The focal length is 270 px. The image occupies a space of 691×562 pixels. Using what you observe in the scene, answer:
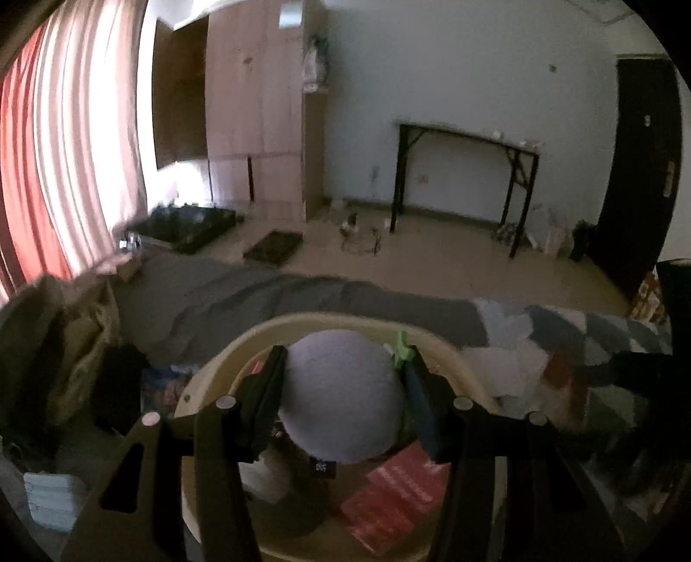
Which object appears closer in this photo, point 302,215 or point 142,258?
point 142,258

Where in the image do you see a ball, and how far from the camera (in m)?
[341, 398], 0.095 m

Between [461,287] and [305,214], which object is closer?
[461,287]

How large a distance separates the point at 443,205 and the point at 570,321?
5.847 ft

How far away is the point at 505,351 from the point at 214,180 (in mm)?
1951

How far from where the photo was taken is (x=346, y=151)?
179.7 cm

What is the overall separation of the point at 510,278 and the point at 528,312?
1237mm

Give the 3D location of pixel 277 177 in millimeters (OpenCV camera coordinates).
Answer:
(-409, -704, 1597)

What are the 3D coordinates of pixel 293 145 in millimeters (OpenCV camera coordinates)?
(-291, -861, 1465)

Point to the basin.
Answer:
(454, 350)

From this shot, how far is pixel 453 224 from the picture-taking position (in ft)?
6.280

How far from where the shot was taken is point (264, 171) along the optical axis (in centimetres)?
158.1

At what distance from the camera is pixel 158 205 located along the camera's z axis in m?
1.578

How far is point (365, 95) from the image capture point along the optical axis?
1.519 m

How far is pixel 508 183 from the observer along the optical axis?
1645mm

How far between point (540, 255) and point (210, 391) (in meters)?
2.199

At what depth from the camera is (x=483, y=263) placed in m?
1.438

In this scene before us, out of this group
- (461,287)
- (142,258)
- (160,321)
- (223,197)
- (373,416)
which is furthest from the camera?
(223,197)

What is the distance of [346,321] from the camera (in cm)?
26.6
